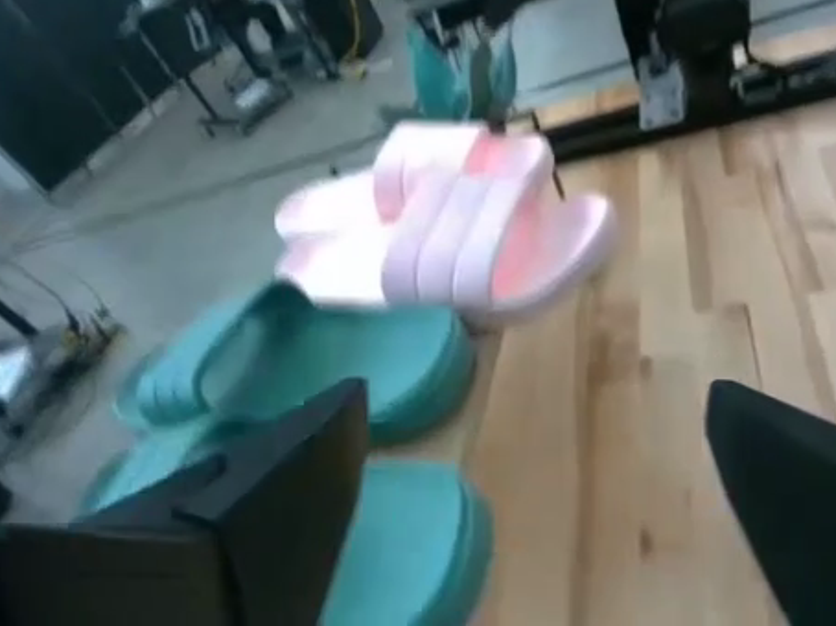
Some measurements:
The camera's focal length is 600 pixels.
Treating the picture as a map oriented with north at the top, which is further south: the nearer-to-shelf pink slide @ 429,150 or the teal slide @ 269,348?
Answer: The teal slide.
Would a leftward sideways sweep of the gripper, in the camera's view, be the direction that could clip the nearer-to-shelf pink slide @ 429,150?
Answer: Yes.
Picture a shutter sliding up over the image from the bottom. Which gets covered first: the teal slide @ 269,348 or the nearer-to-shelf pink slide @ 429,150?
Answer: The teal slide.
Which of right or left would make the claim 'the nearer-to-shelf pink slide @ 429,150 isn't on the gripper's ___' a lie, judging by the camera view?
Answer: Left.
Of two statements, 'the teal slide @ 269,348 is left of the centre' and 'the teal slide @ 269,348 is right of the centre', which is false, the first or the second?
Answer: The second.
